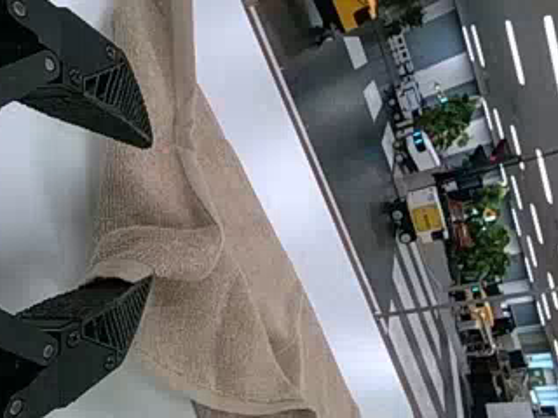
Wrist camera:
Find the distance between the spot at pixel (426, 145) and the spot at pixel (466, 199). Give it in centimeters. 717 centimetres.
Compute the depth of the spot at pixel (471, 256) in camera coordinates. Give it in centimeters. 1004 centimetres.
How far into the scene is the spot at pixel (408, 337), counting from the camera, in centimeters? 440 centimetres.
